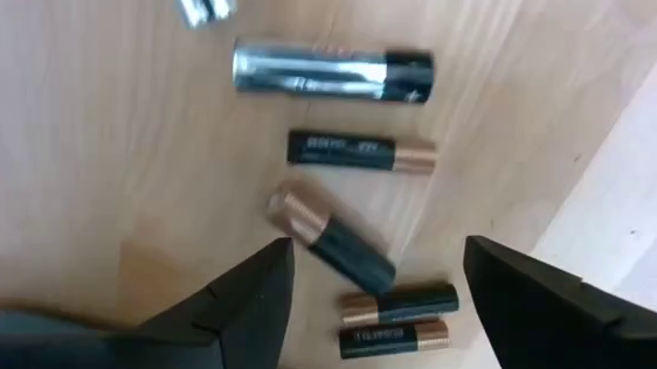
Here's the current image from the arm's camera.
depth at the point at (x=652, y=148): 11 cm
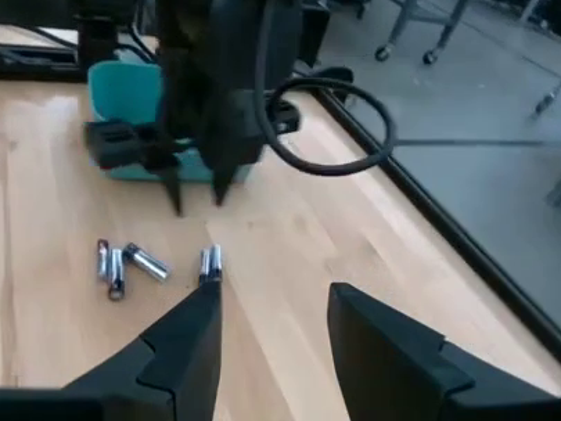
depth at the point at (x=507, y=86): 421 cm
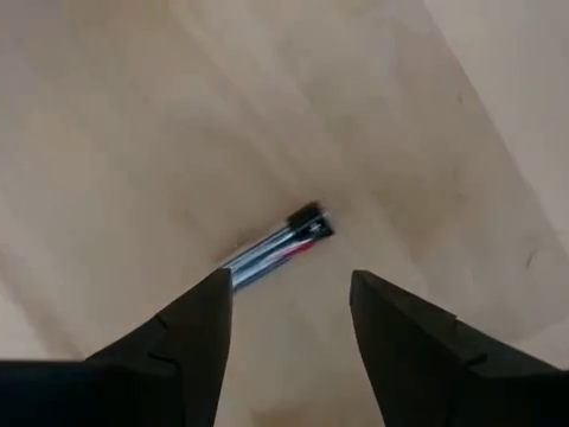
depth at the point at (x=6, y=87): 14 cm
